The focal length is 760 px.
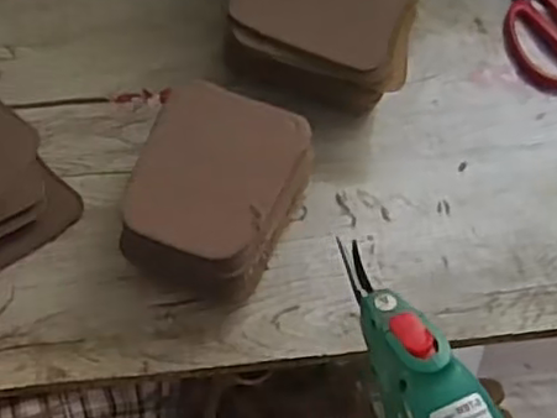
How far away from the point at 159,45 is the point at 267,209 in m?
0.23

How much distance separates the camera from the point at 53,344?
1.557 feet

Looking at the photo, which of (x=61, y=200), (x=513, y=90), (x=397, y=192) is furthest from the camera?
(x=513, y=90)

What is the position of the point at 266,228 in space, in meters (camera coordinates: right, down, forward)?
(-0.009, 0.011, 0.471)

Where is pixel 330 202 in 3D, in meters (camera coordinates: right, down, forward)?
(0.036, -0.005, 0.562)

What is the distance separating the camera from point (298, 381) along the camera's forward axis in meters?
0.60

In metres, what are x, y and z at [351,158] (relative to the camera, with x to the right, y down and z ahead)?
(0.054, -0.039, 0.584)

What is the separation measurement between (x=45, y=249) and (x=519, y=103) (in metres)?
0.40

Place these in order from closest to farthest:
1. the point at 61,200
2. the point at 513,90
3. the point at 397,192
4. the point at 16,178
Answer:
the point at 16,178 → the point at 61,200 → the point at 397,192 → the point at 513,90

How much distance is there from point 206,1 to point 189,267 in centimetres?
28.8

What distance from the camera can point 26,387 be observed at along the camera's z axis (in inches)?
18.04

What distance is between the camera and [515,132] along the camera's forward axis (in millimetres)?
621

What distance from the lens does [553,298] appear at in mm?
546

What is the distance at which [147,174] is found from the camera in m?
0.47

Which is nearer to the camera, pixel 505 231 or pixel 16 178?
pixel 16 178

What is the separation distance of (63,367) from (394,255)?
0.782 feet

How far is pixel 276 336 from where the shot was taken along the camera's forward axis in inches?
19.57

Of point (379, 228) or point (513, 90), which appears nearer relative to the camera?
point (379, 228)

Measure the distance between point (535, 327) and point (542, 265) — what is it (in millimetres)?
49

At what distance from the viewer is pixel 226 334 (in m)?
0.49

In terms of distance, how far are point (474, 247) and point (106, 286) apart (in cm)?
26.0

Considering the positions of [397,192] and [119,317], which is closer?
[119,317]

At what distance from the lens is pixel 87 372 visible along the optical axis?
468mm
